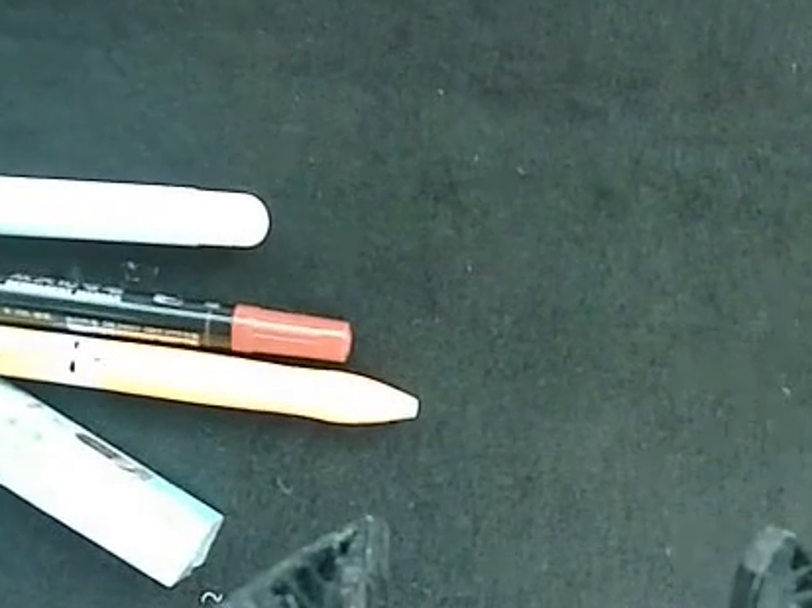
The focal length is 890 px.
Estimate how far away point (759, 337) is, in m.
0.218
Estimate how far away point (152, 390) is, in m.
0.198
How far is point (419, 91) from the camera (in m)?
0.212
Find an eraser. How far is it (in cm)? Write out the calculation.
Position in the image: (30, 449)
Endpoints: (53, 515), (101, 438)
Size in pixels = √((101 - 53)² + (515 - 438)²) = 91 px
Physical size ≈ 1.9 cm
Depth = focal length × physical size / size in pixels = 890 × 1.9 / 91 = 18.6 cm
